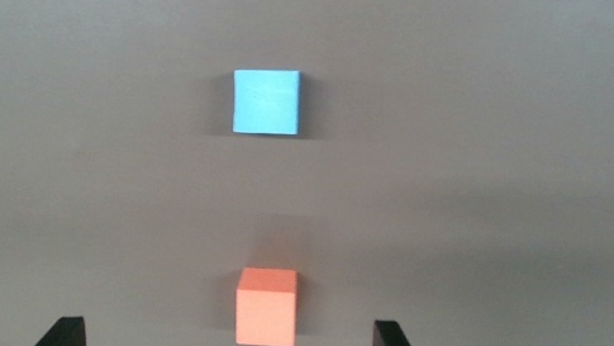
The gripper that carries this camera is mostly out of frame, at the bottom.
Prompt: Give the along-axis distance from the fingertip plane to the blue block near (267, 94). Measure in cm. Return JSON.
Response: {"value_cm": 31.4}

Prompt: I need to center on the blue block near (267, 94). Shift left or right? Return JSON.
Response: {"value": "right"}

